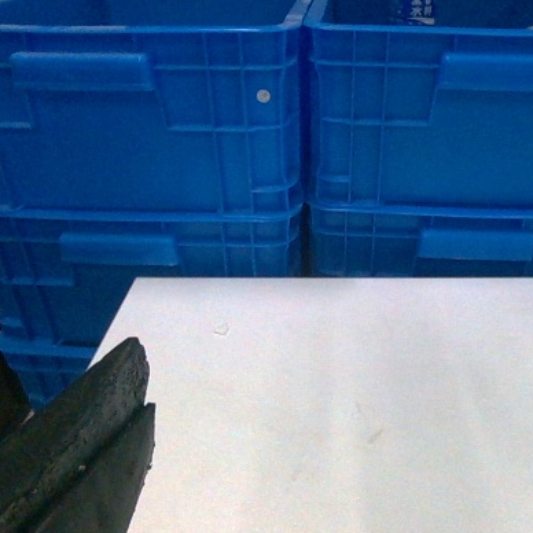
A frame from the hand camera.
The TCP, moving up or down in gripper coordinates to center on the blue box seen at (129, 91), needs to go 5.2 centimetres down.
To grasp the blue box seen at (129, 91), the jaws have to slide left.
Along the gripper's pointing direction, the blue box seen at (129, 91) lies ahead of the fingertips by 34.6 centimetres.
